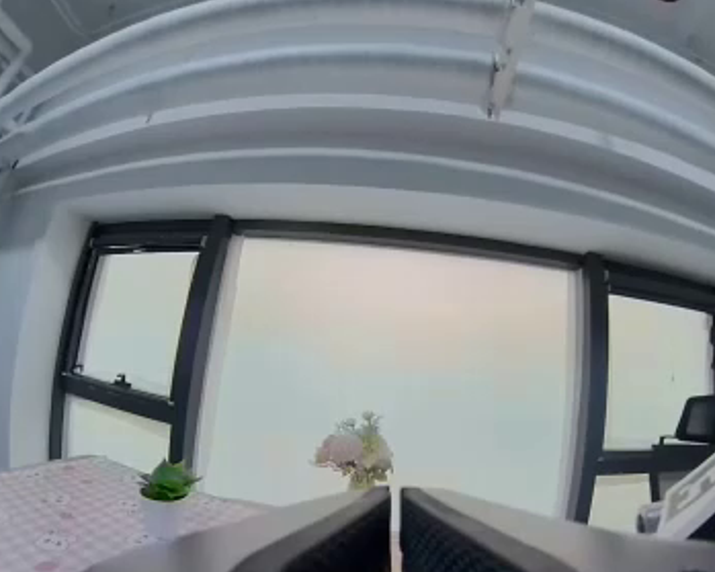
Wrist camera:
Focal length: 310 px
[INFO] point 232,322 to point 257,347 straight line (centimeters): 17.0
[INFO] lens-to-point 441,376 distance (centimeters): 115.8
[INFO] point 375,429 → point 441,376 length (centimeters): 60.5
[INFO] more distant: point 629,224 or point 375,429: point 629,224
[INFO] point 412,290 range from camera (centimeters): 127.7
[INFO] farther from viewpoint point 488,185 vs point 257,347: point 257,347
